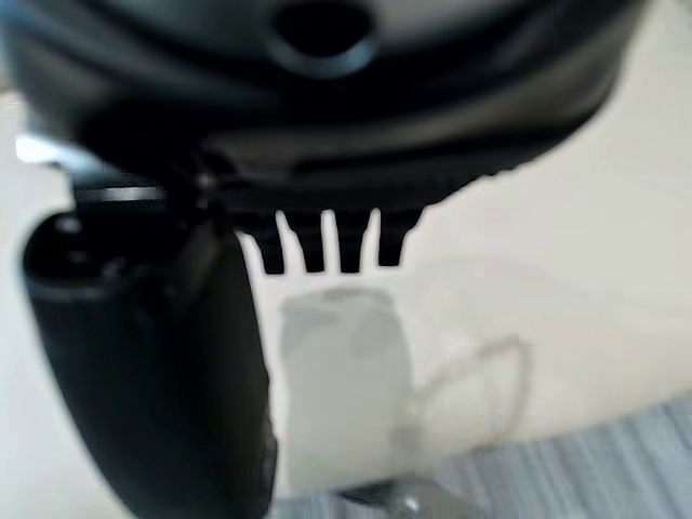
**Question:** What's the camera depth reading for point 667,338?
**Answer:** approximately 211mm

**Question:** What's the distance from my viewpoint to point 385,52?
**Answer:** approximately 43mm

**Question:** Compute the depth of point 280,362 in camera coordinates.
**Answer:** approximately 238mm

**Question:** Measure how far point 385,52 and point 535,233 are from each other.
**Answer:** approximately 244mm

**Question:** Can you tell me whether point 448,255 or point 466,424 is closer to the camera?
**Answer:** point 466,424

